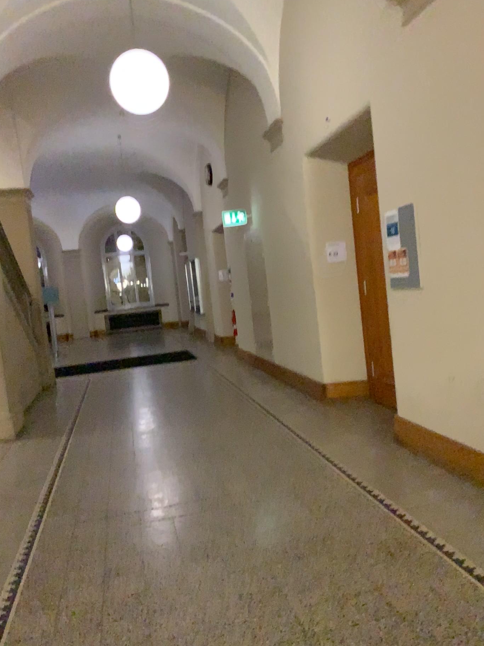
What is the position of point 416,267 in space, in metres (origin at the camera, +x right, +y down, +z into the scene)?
(1.25, -0.40, 4.03)

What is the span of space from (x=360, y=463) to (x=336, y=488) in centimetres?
45

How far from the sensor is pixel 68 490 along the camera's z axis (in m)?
4.07

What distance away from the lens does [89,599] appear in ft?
8.72

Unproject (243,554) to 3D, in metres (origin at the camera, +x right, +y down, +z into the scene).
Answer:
(0.01, 1.20, 2.94)

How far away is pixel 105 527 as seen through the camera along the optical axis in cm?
343

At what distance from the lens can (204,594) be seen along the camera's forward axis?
2.59 metres

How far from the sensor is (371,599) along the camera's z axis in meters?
2.43

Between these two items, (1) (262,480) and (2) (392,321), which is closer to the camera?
(1) (262,480)

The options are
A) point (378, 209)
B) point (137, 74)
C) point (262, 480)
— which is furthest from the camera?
point (137, 74)

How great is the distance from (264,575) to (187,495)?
1175mm

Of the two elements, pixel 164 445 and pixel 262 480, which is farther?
pixel 164 445

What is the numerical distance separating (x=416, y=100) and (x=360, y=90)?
2.51ft

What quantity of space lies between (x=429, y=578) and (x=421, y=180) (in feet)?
8.07

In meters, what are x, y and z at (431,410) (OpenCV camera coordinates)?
(1.36, 0.63, 4.03)

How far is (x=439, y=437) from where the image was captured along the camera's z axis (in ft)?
12.9

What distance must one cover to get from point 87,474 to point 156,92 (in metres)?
3.23

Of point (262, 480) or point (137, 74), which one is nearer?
point (262, 480)

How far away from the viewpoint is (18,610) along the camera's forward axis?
2.65 meters

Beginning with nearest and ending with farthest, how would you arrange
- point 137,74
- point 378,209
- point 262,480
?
point 262,480 < point 378,209 < point 137,74

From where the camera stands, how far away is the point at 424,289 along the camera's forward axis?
394cm

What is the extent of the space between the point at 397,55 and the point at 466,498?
2950 mm

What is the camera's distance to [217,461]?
14.4 feet
